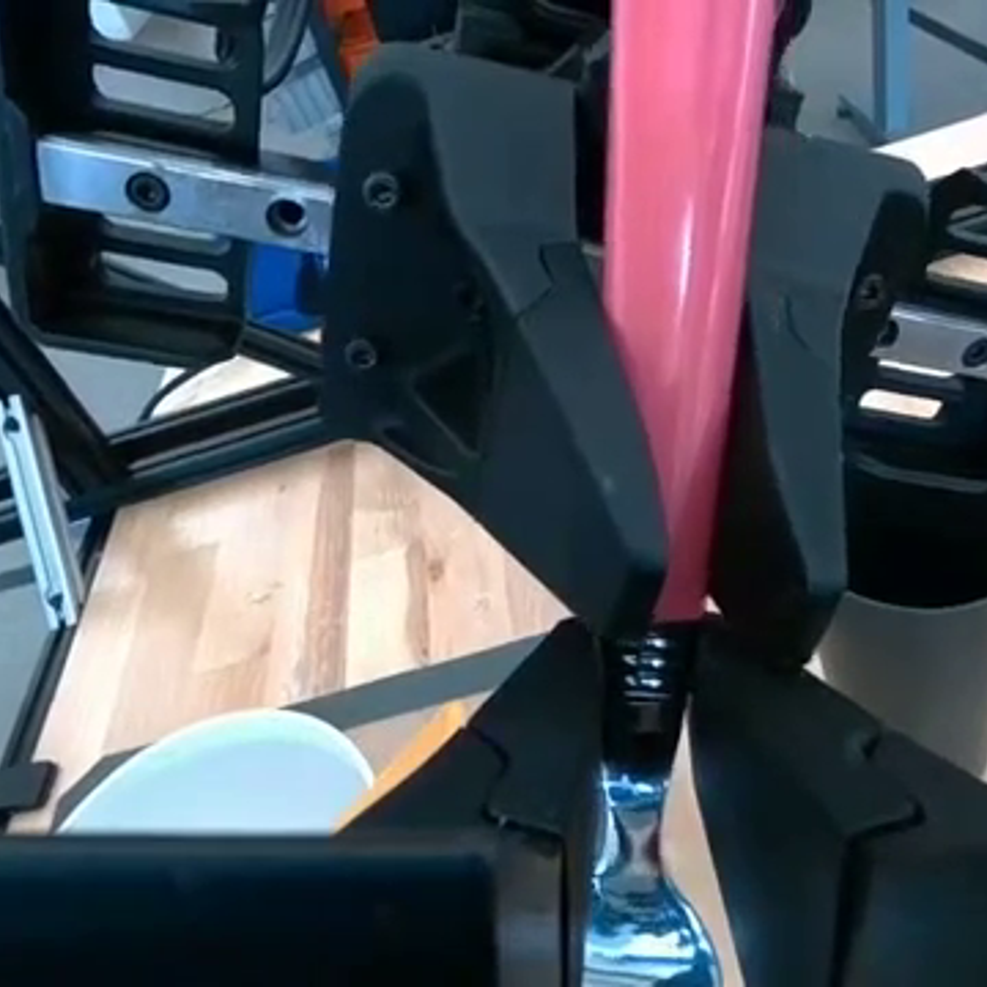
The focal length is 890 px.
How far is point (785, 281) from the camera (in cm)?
11.4
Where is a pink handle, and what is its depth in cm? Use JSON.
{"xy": [686, 217], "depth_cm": 9.0}
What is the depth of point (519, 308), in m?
0.100
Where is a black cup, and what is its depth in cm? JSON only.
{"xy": [947, 549], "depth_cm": 31.5}
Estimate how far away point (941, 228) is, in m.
0.155
